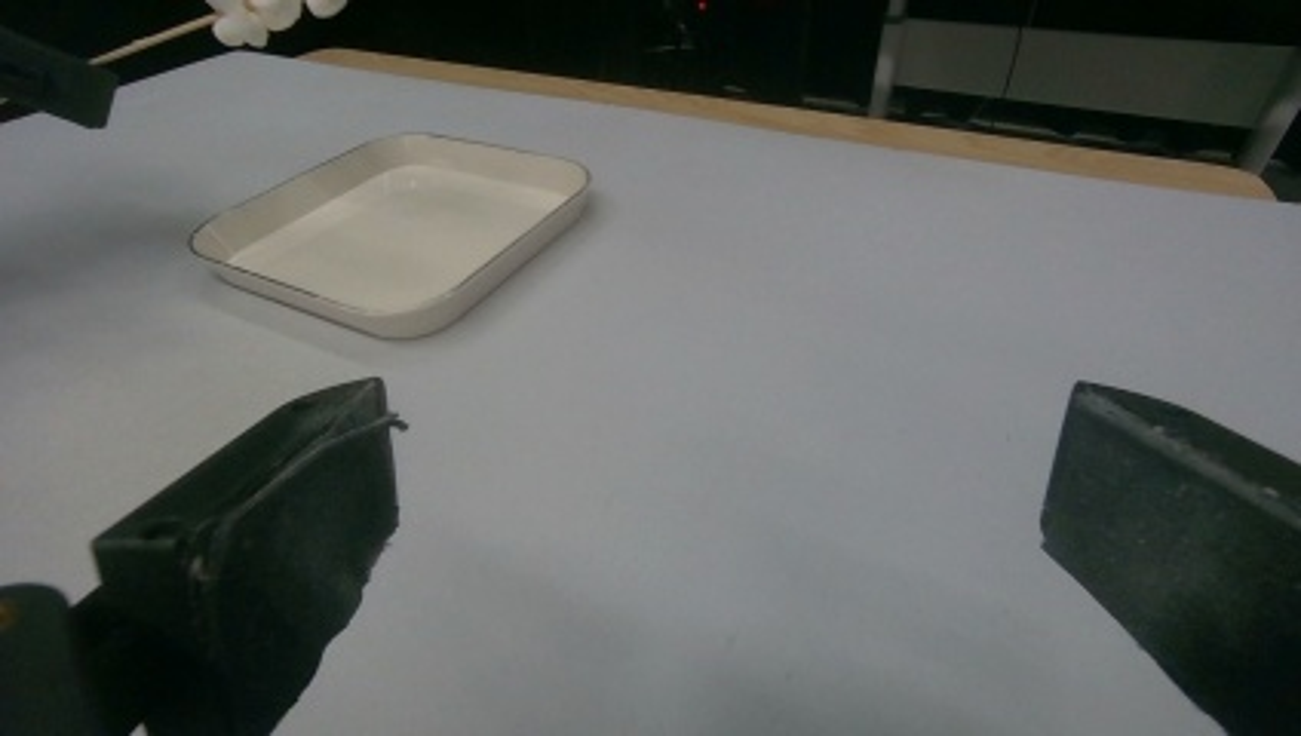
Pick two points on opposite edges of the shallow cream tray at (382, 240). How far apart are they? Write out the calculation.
Actual span ≈ 15.7 cm
Edges: (274, 298), (561, 160)
Span in pixels = √((561 − 274)² + (298 − 160)²) = 318 px
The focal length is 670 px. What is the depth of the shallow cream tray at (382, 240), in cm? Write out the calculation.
Depth = focal length × actual span / span in pixels = 670 × 15.7 / 318 = 33.1 cm
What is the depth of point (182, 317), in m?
0.288
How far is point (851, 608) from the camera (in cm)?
17.4
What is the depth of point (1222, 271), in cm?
28.3
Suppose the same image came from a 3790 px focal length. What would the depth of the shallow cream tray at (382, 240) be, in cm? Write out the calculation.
Depth = focal length × actual span / span in pixels = 3790 × 15.7 / 318 = 187.1 cm
